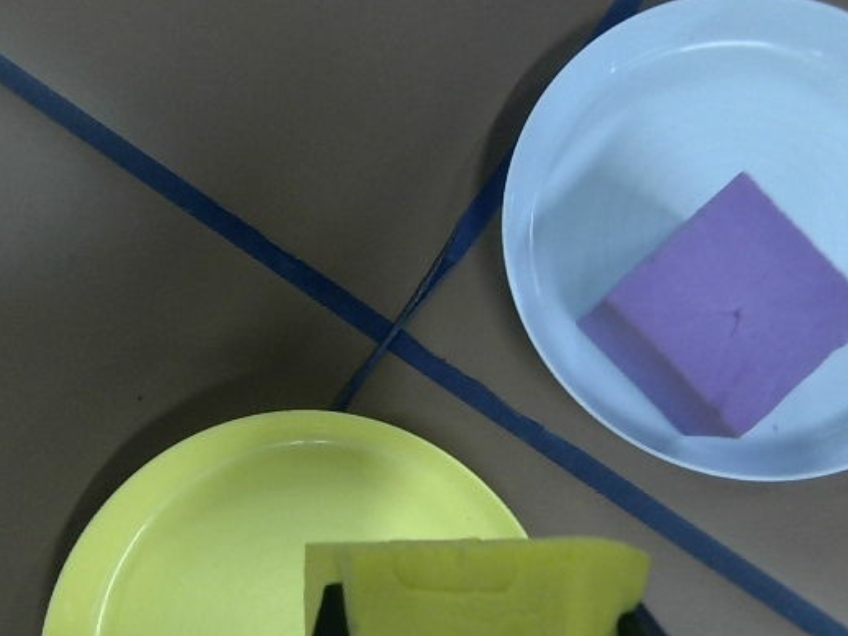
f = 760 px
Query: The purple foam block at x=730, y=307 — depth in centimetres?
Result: About 22.8 cm
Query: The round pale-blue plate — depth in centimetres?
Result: About 29.8 cm
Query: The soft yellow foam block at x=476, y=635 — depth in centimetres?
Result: About 14.2 cm
